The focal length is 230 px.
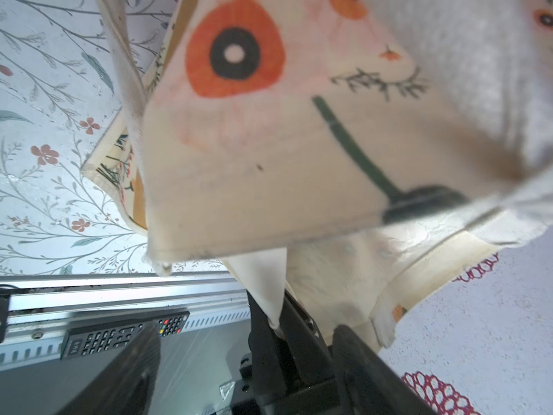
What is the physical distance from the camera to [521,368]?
1.807 ft

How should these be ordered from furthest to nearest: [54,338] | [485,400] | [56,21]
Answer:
[485,400]
[54,338]
[56,21]

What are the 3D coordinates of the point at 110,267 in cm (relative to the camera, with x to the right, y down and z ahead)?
(-21.5, 7.3, 27.7)

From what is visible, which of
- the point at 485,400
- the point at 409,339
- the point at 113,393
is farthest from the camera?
the point at 409,339

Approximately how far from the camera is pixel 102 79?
19.1 centimetres

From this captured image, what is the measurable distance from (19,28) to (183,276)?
1.025 ft

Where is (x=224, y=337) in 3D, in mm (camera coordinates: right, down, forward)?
(-119, 270, 508)

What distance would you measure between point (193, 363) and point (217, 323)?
11.2 cm

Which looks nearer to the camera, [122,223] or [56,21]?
[56,21]

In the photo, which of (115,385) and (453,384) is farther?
(453,384)

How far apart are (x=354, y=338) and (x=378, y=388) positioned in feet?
0.062

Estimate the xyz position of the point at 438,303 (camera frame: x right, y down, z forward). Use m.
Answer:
(0.415, 0.233, 0.661)

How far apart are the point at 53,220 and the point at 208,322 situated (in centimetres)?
32.5

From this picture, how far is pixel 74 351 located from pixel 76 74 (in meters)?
0.315

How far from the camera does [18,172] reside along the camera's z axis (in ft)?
0.598

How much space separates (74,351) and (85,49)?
33.4 centimetres

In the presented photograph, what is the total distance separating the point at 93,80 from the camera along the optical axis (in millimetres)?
188

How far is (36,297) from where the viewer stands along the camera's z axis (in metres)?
0.239

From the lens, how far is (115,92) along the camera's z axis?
20.2 centimetres

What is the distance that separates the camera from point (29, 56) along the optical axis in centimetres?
15.8

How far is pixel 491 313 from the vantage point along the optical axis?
59.5cm

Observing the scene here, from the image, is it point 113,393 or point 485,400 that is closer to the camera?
point 113,393

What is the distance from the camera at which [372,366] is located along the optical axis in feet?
0.238
